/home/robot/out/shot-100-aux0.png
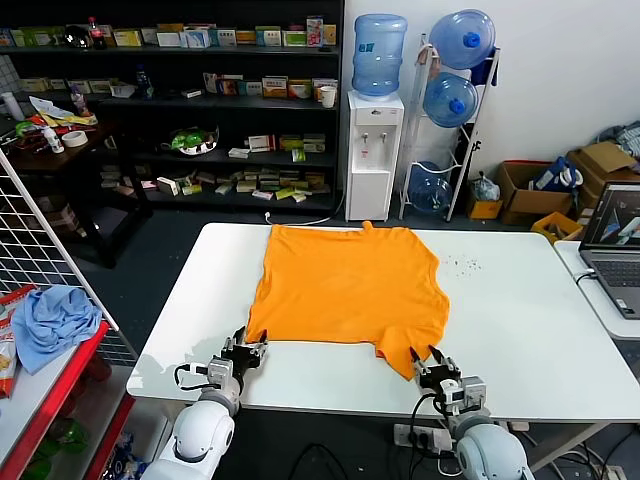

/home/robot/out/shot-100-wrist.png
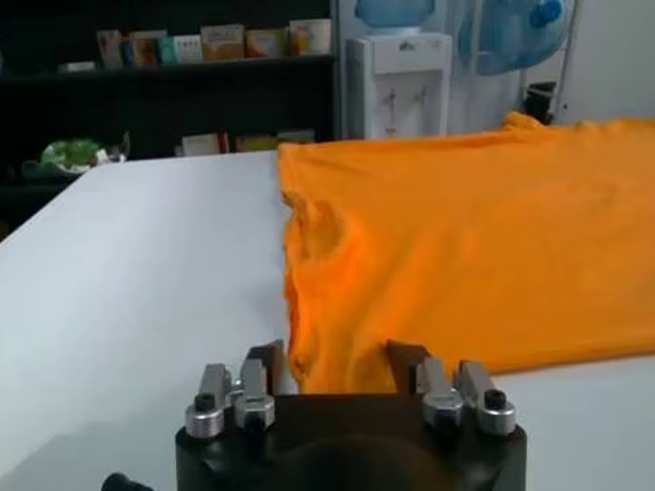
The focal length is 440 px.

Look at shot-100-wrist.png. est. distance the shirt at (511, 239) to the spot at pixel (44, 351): 328 mm
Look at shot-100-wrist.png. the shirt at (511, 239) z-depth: 345 mm
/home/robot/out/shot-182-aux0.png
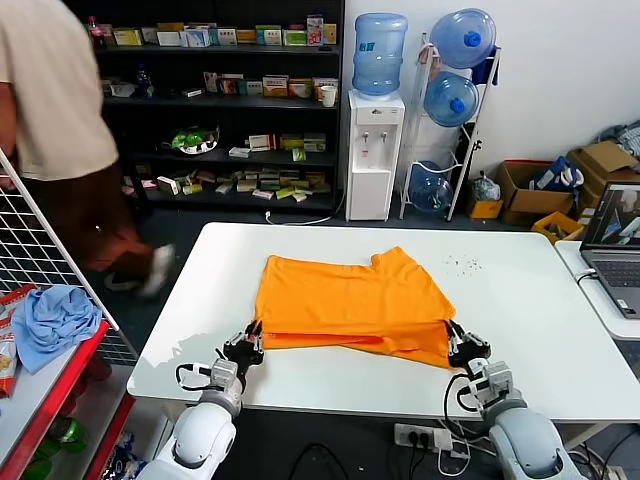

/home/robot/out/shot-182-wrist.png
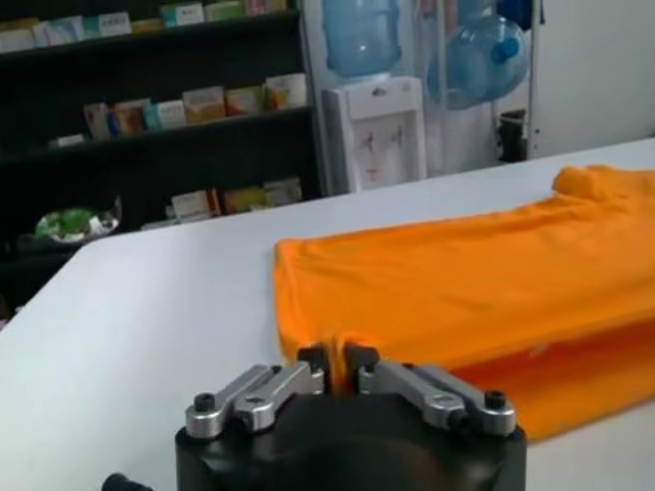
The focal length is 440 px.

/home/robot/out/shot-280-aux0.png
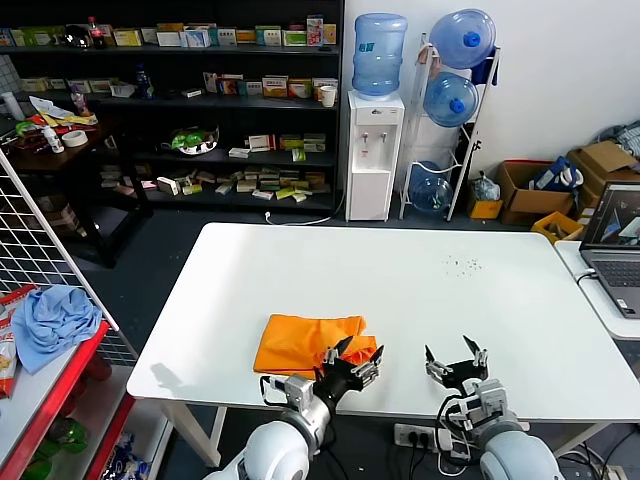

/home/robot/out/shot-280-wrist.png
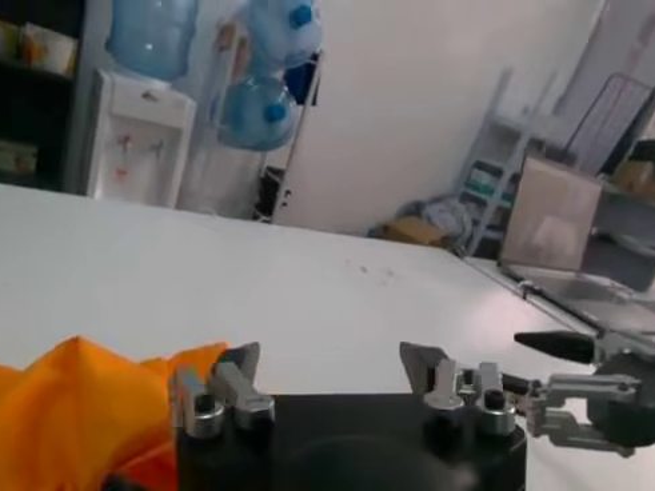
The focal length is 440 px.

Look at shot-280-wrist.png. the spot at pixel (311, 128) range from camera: 2126 mm
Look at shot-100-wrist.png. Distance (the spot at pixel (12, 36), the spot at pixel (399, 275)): 1914 mm
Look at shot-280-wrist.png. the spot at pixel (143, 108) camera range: 1378 mm
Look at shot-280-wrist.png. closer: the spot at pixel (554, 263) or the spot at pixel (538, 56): The spot at pixel (554, 263)
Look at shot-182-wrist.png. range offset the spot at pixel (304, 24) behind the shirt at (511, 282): 1222 mm
